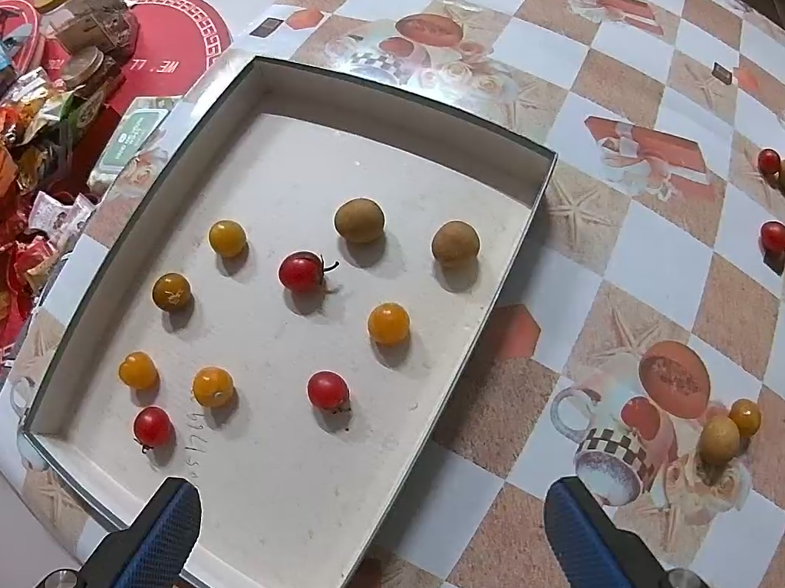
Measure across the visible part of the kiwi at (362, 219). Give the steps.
Physical size ≈ 2.6 cm
Edge pixels: (338, 232), (381, 210)
Apparent size = √((381 - 338)² + (232 - 210)²) = 48 px
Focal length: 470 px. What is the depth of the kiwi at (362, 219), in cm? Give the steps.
Distance from the camera = focal length × physical size / apparent size = 470 × 2.6 / 48 = 25.5 cm
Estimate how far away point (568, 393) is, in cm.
23.8
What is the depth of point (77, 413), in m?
0.263
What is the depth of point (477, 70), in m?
0.284
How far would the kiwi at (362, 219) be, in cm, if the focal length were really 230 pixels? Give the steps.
Distance from the camera = focal length × physical size / apparent size = 230 × 2.6 / 48 = 12.5 cm
